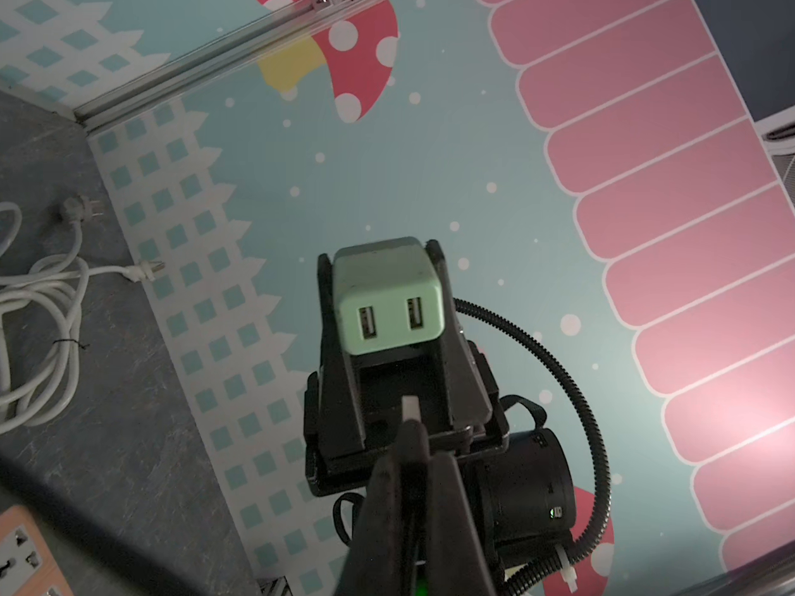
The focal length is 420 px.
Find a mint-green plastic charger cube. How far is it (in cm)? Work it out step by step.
Position in the image: (384, 275)
Endpoints: (333, 304), (440, 285)
Span in pixels = √((440 - 333)² + (304 - 285)²) = 109 px
Physical span ≈ 4.0 cm
Depth = focal length · physical span / span in pixels = 420 · 4.0 / 109 = 15.4 cm
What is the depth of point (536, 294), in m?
0.642
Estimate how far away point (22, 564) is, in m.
0.306
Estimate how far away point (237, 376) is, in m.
0.663
